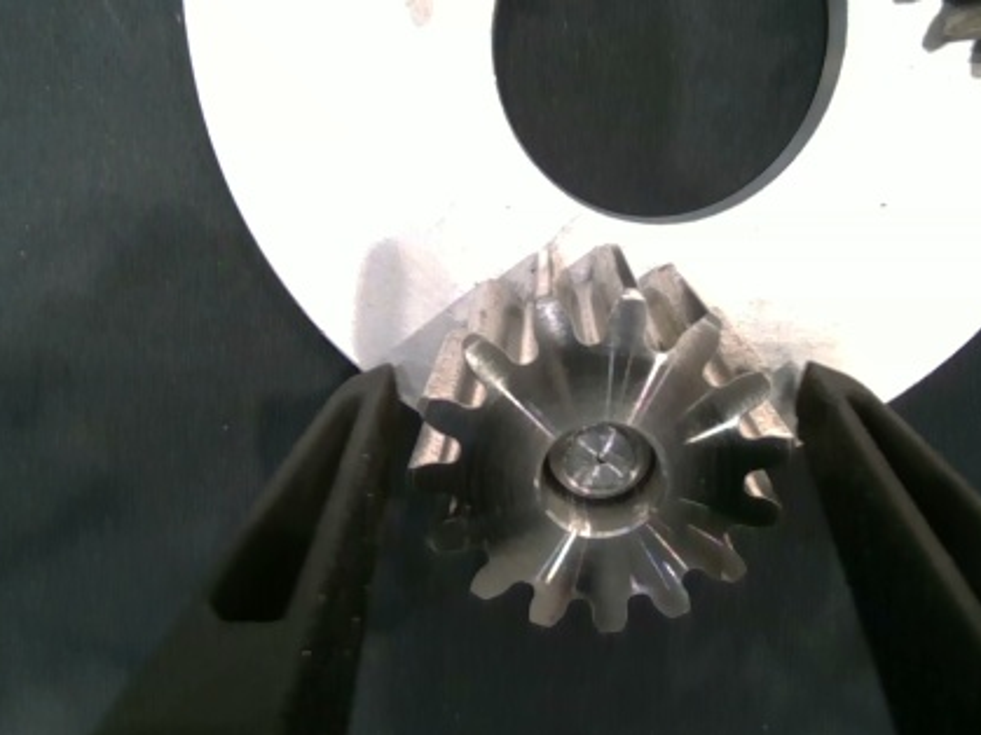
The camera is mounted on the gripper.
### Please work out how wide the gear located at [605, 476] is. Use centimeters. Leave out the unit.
5.0

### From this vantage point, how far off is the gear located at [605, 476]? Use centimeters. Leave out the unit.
10.7

